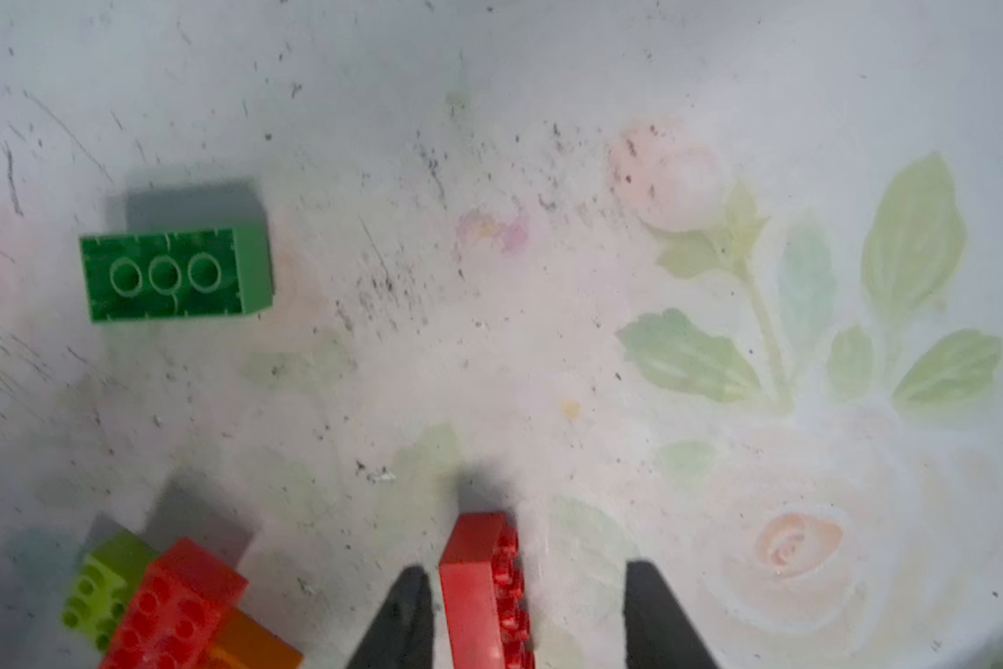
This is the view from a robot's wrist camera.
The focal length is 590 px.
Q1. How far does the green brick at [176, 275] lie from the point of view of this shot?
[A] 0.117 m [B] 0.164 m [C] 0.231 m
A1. [C]

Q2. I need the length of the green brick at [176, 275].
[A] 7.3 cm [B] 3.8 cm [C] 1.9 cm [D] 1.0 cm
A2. [A]

